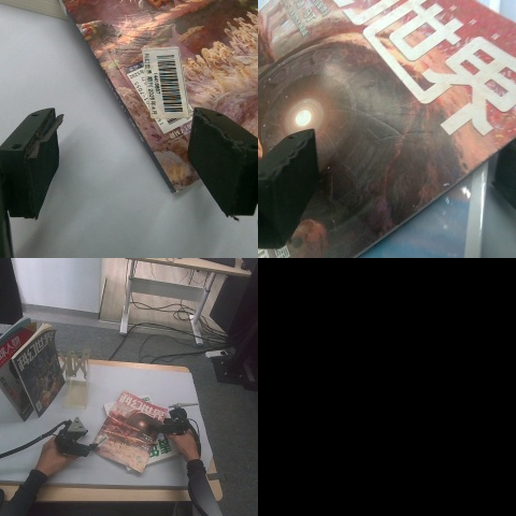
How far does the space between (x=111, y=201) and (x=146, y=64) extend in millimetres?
66

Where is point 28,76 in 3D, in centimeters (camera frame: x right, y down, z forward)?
(-5.7, -2.9, 12.6)

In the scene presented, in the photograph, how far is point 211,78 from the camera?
0.113 metres

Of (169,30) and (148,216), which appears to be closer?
(148,216)

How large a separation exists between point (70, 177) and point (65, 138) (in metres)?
0.020

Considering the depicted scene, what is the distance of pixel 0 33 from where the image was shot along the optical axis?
0.139 metres

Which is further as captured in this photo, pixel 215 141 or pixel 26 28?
pixel 26 28

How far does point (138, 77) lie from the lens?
4.31 inches

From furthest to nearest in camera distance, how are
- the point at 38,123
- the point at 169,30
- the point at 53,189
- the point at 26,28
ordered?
the point at 26,28 → the point at 169,30 → the point at 53,189 → the point at 38,123

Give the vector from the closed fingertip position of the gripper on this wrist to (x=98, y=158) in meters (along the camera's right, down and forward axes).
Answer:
(-0.015, 0.008, -0.004)

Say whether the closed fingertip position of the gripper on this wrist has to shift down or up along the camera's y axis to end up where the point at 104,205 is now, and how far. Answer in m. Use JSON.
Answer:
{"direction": "down", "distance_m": 0.027}

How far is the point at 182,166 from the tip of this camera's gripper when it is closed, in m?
0.026

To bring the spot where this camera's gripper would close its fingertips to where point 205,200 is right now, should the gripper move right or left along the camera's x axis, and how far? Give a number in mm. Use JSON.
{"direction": "right", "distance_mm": 34}

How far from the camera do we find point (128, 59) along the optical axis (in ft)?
0.369

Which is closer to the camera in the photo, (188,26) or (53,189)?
(53,189)

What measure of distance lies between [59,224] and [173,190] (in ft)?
0.167

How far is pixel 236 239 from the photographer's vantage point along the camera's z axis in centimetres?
10.1

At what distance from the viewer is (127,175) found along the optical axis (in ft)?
0.352

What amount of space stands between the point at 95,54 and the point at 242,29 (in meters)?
0.078

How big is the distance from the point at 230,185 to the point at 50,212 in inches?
2.73

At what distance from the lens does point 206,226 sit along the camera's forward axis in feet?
0.335

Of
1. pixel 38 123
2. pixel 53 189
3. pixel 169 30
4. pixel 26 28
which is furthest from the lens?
pixel 26 28

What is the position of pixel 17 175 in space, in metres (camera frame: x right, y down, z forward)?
(-0.032, 0.013, 0.064)

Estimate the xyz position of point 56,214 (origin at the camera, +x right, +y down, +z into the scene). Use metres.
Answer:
(-0.030, 0.036, 0.094)

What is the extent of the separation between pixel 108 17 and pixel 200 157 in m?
0.085

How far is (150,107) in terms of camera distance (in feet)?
0.346

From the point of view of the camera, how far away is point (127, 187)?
10.5cm
